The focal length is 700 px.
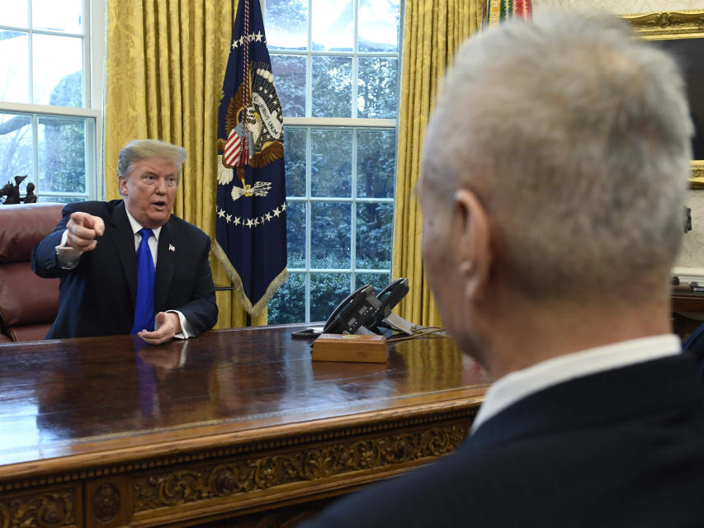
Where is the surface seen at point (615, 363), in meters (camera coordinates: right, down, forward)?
(0.23, 0.09, 0.61)

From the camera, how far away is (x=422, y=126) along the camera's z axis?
5107 millimetres

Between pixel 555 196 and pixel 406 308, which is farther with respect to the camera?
pixel 406 308

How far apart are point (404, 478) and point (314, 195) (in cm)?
489

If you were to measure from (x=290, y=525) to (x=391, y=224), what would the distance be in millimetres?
3921

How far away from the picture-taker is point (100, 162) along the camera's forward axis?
4708mm

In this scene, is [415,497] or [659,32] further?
[659,32]

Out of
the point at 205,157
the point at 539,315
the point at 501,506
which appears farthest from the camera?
the point at 205,157

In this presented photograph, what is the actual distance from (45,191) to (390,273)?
2.46 m

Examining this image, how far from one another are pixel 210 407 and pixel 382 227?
386 centimetres

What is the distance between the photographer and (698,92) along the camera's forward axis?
517 cm

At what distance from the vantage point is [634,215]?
0.61 m

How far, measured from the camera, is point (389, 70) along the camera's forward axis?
214 inches

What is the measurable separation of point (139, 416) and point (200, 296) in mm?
1545

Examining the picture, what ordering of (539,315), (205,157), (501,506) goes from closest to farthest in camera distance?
1. (501,506)
2. (539,315)
3. (205,157)

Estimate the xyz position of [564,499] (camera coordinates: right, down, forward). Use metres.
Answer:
(0.16, 0.18, 0.54)

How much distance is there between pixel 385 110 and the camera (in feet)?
17.8

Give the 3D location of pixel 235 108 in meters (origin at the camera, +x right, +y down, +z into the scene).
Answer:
(-0.78, -1.04, 4.70)

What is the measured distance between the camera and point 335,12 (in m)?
5.34

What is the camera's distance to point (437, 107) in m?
0.70

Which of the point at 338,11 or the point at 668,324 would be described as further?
the point at 338,11

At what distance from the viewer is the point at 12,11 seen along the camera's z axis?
4527 millimetres

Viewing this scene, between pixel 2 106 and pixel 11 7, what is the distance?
648 mm
